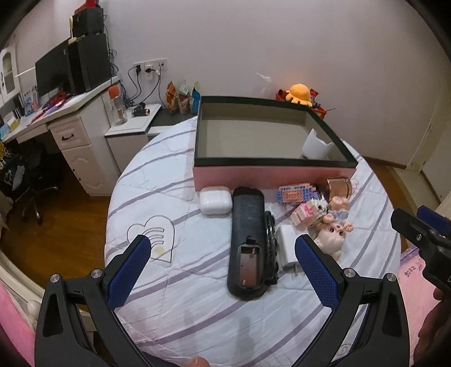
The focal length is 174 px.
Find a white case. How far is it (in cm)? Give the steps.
Pixel: (215, 199)
Edges: (199, 201), (231, 200)
Span in pixels = √((231 − 199)² + (201 − 200)²) = 32 px
Real span ≈ 4.2 cm
Depth = focal length × real span ÷ span in pixels = 174 × 4.2 ÷ 32 = 22.8 cm
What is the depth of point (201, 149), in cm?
31.8
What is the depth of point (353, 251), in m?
0.19
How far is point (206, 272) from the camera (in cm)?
17.5
